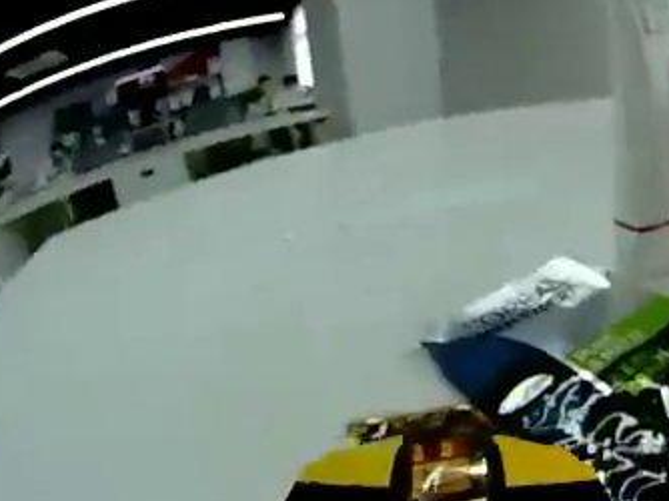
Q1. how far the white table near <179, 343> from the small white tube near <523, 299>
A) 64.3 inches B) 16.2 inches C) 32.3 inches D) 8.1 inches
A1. D) 8.1 inches

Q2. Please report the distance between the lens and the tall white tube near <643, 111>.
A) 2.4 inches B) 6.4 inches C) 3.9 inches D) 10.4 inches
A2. B) 6.4 inches

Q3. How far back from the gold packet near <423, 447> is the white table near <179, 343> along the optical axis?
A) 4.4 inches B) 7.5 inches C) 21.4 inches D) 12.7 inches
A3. A) 4.4 inches

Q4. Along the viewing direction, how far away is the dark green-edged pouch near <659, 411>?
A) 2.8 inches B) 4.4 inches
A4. B) 4.4 inches

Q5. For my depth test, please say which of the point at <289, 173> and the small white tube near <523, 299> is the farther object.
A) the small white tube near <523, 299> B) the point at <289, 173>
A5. B) the point at <289, 173>

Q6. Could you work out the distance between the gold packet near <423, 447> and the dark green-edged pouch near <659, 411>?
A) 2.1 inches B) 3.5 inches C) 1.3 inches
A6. B) 3.5 inches

